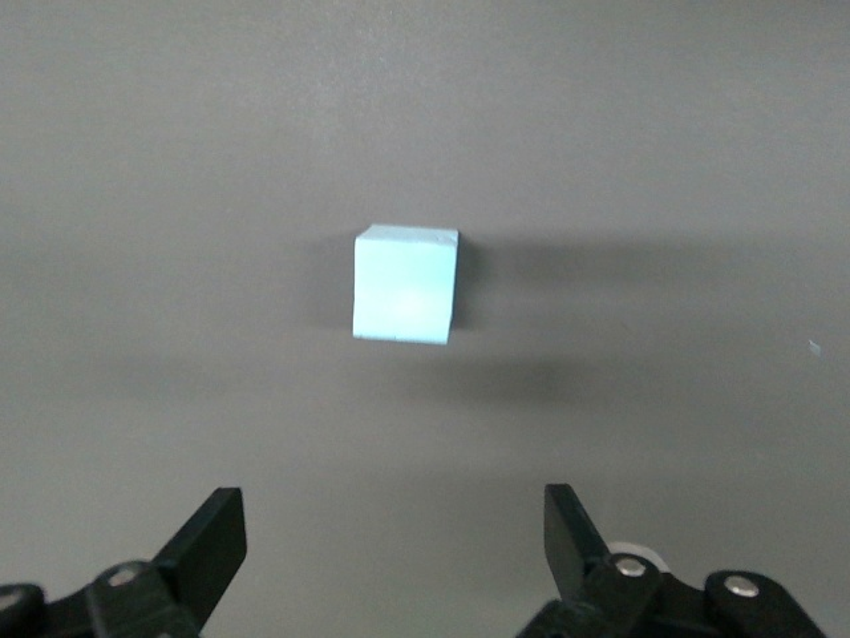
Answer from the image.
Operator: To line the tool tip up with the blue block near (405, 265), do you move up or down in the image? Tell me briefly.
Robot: I'd say up.
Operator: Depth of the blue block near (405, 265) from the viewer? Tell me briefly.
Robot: It's 0.297 m away.
